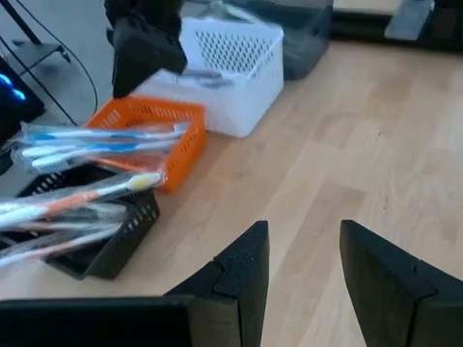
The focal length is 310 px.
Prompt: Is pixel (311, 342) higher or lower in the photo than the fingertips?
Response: lower

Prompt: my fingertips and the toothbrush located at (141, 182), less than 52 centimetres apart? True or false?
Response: true

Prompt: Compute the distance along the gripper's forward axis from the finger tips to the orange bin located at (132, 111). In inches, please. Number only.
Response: 13.8

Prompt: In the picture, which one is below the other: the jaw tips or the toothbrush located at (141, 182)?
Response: the jaw tips

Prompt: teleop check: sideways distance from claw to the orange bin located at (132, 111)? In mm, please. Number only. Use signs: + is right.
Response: -213

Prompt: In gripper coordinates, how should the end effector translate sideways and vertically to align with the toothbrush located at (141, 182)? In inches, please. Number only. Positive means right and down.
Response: [-5.6, 2.2]

